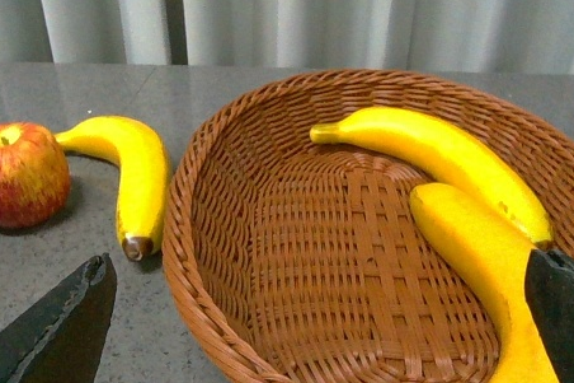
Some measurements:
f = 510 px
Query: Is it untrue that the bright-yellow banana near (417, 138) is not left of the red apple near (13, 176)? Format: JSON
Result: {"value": "no"}
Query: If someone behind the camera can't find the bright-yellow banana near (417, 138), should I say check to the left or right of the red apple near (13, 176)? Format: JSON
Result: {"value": "right"}
